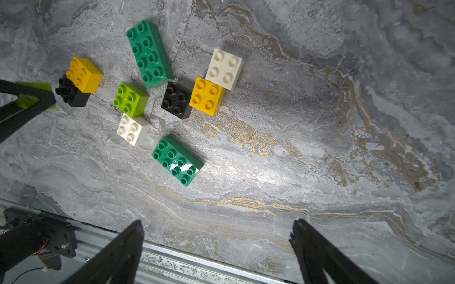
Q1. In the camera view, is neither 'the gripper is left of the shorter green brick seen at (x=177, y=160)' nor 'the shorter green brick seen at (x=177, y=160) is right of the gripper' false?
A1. no

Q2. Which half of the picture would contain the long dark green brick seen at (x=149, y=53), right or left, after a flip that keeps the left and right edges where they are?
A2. left

